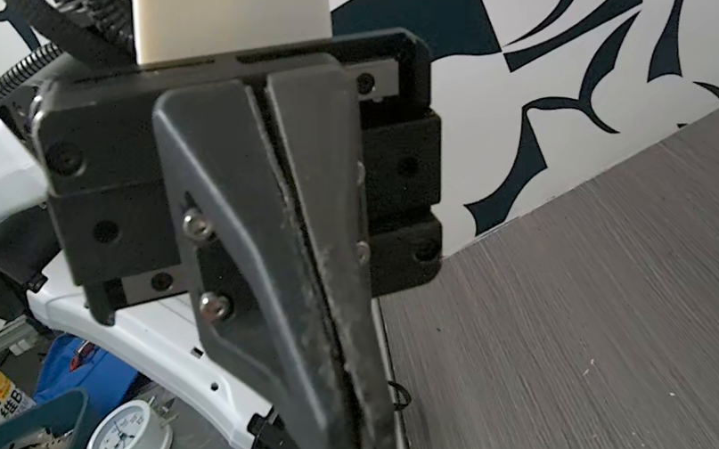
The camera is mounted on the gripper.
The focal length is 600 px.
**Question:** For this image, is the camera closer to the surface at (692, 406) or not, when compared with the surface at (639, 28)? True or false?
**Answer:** true

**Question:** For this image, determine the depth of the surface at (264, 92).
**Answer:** about 13.8 cm

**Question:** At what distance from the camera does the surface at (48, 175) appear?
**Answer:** about 13.4 cm

